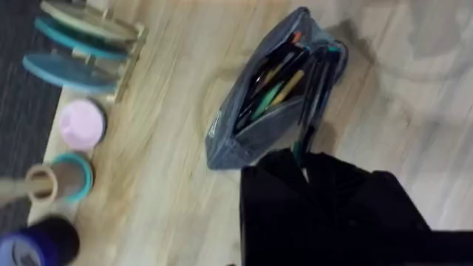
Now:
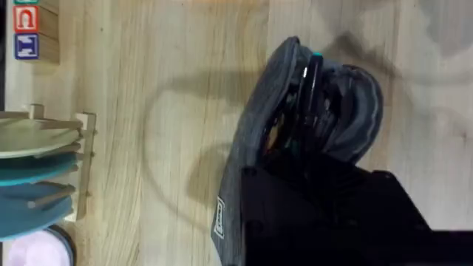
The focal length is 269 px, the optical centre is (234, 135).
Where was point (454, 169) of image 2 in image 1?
[393, 143]
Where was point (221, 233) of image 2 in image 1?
[212, 134]
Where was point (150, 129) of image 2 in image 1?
[184, 52]
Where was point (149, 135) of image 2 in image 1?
[182, 56]
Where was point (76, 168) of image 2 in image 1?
[125, 63]
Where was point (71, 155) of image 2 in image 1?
[124, 52]
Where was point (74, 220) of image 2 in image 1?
[113, 102]
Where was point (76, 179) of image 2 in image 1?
[122, 71]
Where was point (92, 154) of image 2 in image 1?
[138, 58]
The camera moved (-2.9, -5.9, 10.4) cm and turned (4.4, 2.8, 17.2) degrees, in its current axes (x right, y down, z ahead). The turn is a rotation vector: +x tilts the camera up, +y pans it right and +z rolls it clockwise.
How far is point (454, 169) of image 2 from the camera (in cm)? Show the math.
Match in image 1: (393, 143)
Lens distortion: small
Corrected for the turn = (393, 143) rotated by (-4.4, -2.8, -17.2) degrees = (374, 119)
Parallax in x = 374 - 454 = -80 px
Pixels from centre = 374 - 234 = 140 px
Depth = (focal length * move right - pixels from centre * move ahead) / parallax = (269 * (-2.9) - 140 * 10.4) / (-80) = (-780.1 - 1456) / (-80) = -2236.1 / (-80) = 28.0 cm
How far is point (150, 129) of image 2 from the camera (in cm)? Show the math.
Match in image 1: (184, 52)
Lens distortion: small
Corrected for the turn = (184, 52) rotated by (-4.4, -2.8, -17.2) degrees = (152, 93)
Parallax in y = 93 - 129 = -36 px
Pixels from centre = 93 - 135 = -42 px
Depth = (focal length * move down - pixels from centre * move ahead) / parallax = (269 * (-5.9) - (-42) * 10.4) / (-36) = (-1587.1 - (-436.8)) / (-36) = -1150.3 / (-36) = 32.0 cm
